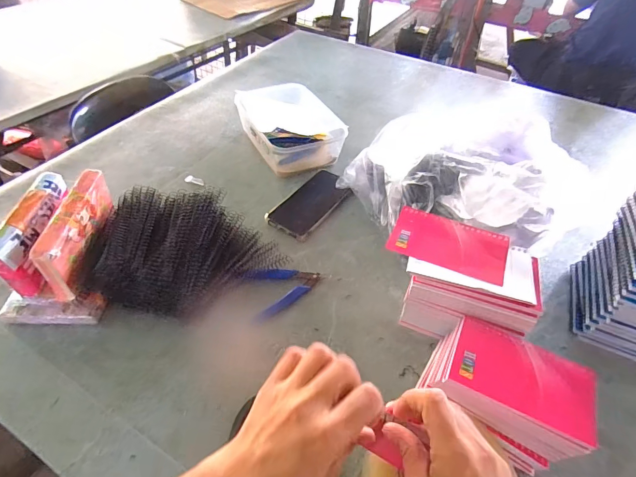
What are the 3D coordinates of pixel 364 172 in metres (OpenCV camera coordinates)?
(0.081, -0.117, 0.667)

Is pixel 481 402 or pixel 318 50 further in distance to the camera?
pixel 318 50

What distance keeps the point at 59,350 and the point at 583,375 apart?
583 mm

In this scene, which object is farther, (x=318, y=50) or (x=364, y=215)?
(x=318, y=50)

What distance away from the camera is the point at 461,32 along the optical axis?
5.475ft

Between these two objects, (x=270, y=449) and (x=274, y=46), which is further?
(x=274, y=46)

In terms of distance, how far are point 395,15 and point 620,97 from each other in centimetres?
153.4

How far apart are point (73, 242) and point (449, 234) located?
18.11 inches

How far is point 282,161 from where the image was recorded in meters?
0.70

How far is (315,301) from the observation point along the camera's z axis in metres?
0.52

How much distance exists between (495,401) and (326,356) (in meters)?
0.20

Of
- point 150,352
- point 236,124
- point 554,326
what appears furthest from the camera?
point 236,124

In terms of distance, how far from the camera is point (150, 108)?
0.88 metres

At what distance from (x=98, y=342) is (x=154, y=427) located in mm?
133

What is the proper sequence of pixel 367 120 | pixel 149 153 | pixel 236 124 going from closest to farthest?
pixel 149 153 < pixel 236 124 < pixel 367 120

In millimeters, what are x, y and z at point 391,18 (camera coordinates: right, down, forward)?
(485, -1455, 2505)

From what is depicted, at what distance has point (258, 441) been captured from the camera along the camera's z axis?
239 millimetres

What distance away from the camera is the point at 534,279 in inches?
16.71

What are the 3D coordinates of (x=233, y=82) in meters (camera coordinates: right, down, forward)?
(-0.231, -0.422, 1.012)

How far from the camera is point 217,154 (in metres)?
0.77

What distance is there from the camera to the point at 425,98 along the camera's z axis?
3.344ft

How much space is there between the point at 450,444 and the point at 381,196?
45.8cm

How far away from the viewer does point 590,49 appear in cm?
152.5
